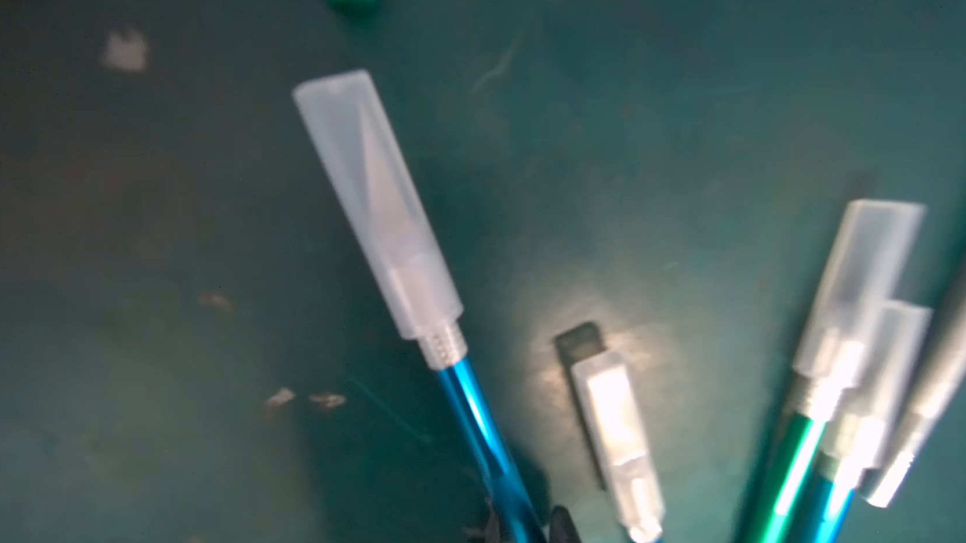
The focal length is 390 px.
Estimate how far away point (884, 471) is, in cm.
11.4
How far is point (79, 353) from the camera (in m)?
0.07
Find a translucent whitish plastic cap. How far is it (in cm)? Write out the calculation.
Position in the image: (339, 100)
Edge pixels: (347, 216), (414, 188)
Size in pixels = √((414 - 347)² + (216 - 188)²) = 73 px
Real size ≈ 1.3 cm
Depth = focal length × real size / size in pixels = 390 × 1.3 / 73 = 6.9 cm
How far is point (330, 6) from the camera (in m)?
0.06
